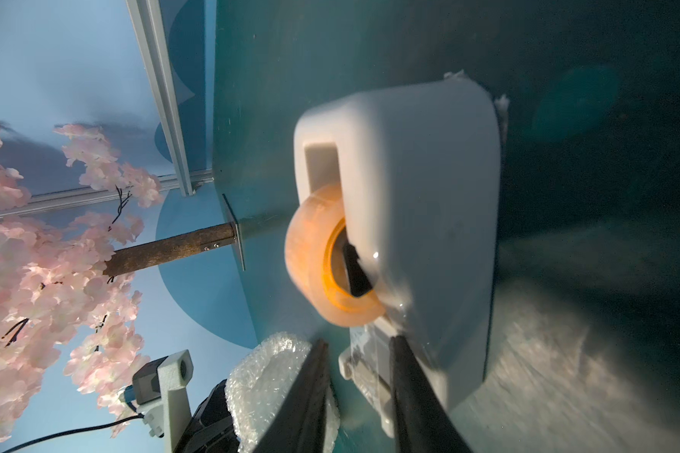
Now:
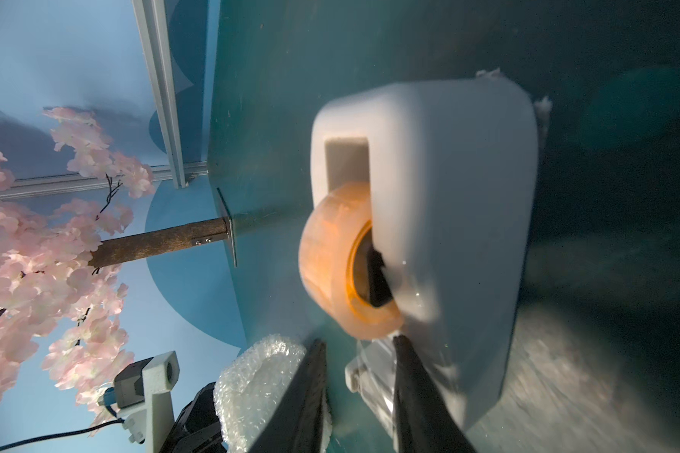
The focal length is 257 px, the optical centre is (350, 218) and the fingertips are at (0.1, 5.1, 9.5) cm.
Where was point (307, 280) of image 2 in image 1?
[293, 275]
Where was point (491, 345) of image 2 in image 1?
[468, 327]
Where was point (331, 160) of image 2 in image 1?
[311, 164]
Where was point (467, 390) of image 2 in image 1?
[446, 367]
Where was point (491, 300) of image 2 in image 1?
[464, 287]
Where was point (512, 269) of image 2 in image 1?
[484, 258]
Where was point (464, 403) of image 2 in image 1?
[445, 381]
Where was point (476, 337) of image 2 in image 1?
[452, 322]
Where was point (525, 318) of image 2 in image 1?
[501, 303]
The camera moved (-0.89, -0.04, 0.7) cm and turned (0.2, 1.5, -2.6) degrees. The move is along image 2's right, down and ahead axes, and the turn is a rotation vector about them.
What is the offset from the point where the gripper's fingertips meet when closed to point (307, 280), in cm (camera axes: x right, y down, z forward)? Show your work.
Same point in image 1: (293, 275)
Lens distortion: small
Without the rotation = (293, 275) rotated by (-0.2, -1.5, 2.6) degrees = (283, 273)
Parallax in x = 283 - 307 = -24 px
Pixels from centre = 283 - 350 = -67 px
Depth = (focal length · move right - pixels from centre · move ahead) / parallax = (257 · (-0.89) - (-67) · 0.7) / (-24) = (-228.73 - (-46.9)) / (-24) = -181.83 / (-24) = 7.6 cm
Right of the camera = (x - centre x) · depth / focal length = (307 - 350) · 7.6 / 257 = -1.3 cm
Down from the camera = (y - centre y) · depth / focal length = (280 - 218) · 7.6 / 257 = 1.8 cm
Offset = (right, down, depth) - fingertips = (-1.3, 1.8, 7.6) - (0.1, 5.1, 9.5) = (-1.4, -3.3, -1.9) cm
Between the fingers? no
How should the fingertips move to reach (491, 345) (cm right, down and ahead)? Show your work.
Same point in image 1: (468, 327)
Lens distortion: small
Without the rotation = (468, 327) rotated by (-0.2, -1.5, 2.6) degrees = (455, 332)
Parallax in x = 455 - 491 = -36 px
Pixels from centre = 455 - 350 = 105 px
Depth = (focal length · move right - pixels from centre · move ahead) / parallax = (257 · (-0.89) - 105 · 0.7) / (-36) = (-228.73 - 73.5) / (-36) = -302.23 / (-36) = 8.4 cm
Right of the camera ≈ 4.6 cm
Down from the camera ≈ 3.9 cm
Offset = (right, down, depth) - fingertips = (4.6, 3.9, 8.4) - (0.1, 5.1, 9.5) = (4.5, -1.2, -1.1) cm
Between the fingers? maybe
